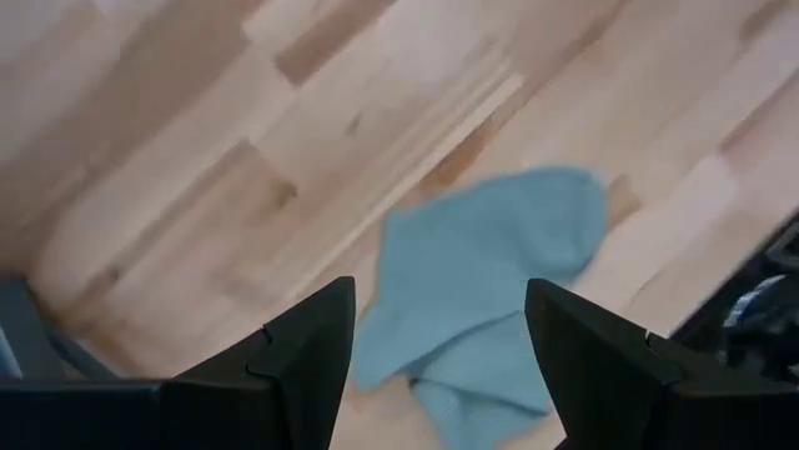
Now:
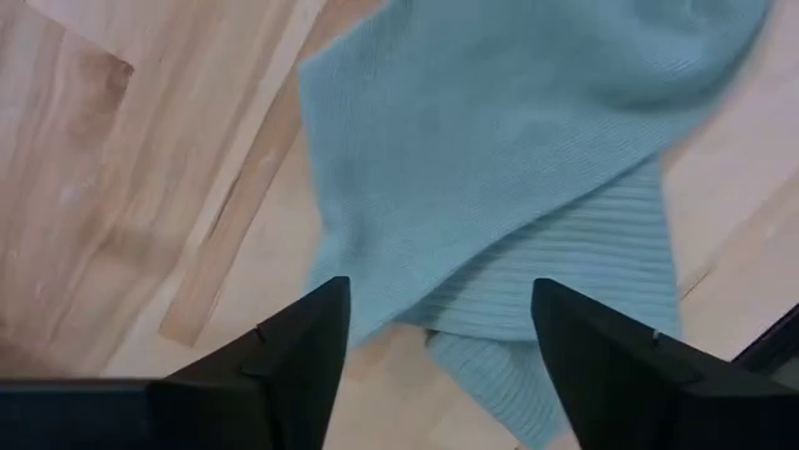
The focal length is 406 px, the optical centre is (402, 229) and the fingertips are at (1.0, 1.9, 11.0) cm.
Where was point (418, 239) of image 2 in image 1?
[425, 321]
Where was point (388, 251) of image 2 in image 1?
[407, 325]
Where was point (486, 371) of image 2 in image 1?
[446, 407]
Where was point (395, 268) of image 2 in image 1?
[408, 335]
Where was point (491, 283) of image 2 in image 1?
[458, 356]
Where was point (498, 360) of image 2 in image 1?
[454, 401]
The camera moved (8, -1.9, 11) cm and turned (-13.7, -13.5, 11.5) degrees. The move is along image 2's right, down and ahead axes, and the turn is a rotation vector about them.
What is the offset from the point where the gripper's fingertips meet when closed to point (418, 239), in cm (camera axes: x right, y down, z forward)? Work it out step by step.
Same point in image 1: (425, 321)
Lens distortion: small
Without the rotation = (425, 321) rotated by (13.7, 13.5, -11.5) degrees = (531, 208)
Disparity in x = 531 − 418 = 113 px
Pixels from centre = 531 − 402 = 129 px
Depth = (focal length × move right − pixels from centre × move ahead) / disparity = (406 × 8 − 129 × 11) / 113 = (3248 − 1419) / 113 = 1829 / 113 = 16.2 cm
Right of the camera = (x − centre x) × depth / focal length = (418 − 402) × 16.2 / 406 = 0.6 cm
Down from the camera = (y − centre y) × depth / focal length = (239 − 229) × 16.2 / 406 = 0.4 cm
Offset = (right, down, depth) − fingertips = (0.6, 0.4, 16.2) − (1.0, 1.9, 11.0) = (-0.4, -1.5, 5.2) cm
Between the fingers? no
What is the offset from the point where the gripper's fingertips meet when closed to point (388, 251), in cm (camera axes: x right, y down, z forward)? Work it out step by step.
Same point in image 1: (407, 325)
Lens distortion: small
Without the rotation = (407, 325) rotated by (13.7, 13.5, -11.5) degrees = (513, 215)
Disparity in x = 513 − 388 = 125 px
Pixels from centre = 513 − 402 = 111 px
Depth = (focal length × move right − pixels from centre × move ahead) / disparity = (406 × 8 − 111 × 11) / 125 = (3248 − 1221) / 125 = 2027 / 125 = 16.2 cm
Right of the camera = (x − centre x) × depth / focal length = (388 − 402) × 16.2 / 406 = -0.6 cm
Down from the camera = (y − centre y) × depth / focal length = (251 − 229) × 16.2 / 406 = 0.9 cm
Offset = (right, down, depth) − fingertips = (-0.6, 0.9, 16.2) − (1.0, 1.9, 11.0) = (-1.6, -1.0, 5.2) cm
Between the fingers? no
